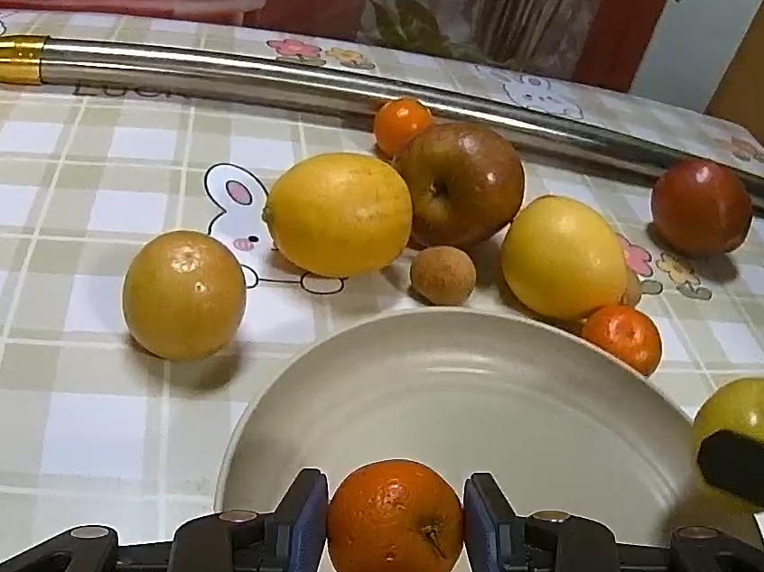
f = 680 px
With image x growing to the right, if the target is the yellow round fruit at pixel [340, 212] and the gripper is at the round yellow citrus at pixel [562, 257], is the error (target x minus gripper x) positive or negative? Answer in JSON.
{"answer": "negative"}

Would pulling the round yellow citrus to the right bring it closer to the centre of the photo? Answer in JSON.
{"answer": "no"}

